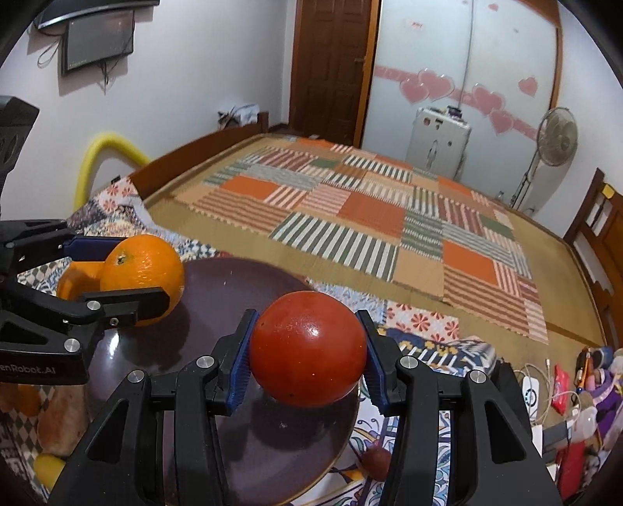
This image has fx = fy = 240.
[request] i need the depth for the red tomato
I need it in mm. No need to be exact. Number only.
[reply] 76
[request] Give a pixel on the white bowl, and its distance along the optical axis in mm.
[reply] Not in the image.
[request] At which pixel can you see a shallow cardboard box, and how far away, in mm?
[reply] Not found.
[request] Is the point at [121, 260] at less than 50 mm from the camera?
[reply] No.
